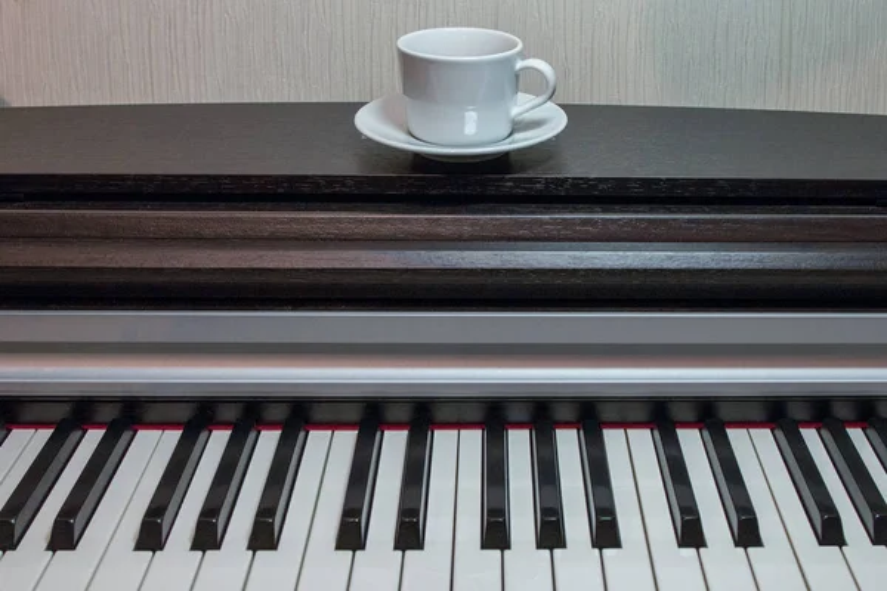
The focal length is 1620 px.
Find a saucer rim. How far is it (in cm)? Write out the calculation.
Position in the image: (464, 149)
Edge pixels: (361, 133), (565, 127)
Apparent size = √((565 - 361)² + (133 - 127)²) = 204 px
Real size ≈ 12.8 cm
Depth = focal length × real size / apparent size = 1620 × 12.8 / 204 = 101.6 cm
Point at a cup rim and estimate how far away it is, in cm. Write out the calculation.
Position in the image: (460, 58)
Edge pixels: (398, 43), (522, 45)
Apparent size = √((522 - 398)² + (45 - 43)²) = 124 px
Real size ≈ 7.7 cm
Depth = focal length × real size / apparent size = 1620 × 7.7 / 124 = 100.6 cm
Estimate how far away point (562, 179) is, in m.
1.020
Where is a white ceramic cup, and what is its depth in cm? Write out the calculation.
Position in the image: (466, 84)
Edge pixels: (401, 82), (555, 89)
Apparent size = √((555 - 401)² + (89 - 82)²) = 154 px
Real size ≈ 9.5 cm
Depth = focal length × real size / apparent size = 1620 × 9.5 / 154 = 99.9 cm
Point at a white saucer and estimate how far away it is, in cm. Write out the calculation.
Position in the image: (399, 138)
Edge pixels: (355, 124), (562, 130)
Apparent size = √((562 - 355)² + (130 - 124)²) = 207 px
Real size ≈ 13.5 cm
Depth = focal length × real size / apparent size = 1620 × 13.5 / 207 = 105.7 cm
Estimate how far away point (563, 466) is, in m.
1.042
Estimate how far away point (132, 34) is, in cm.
117.8
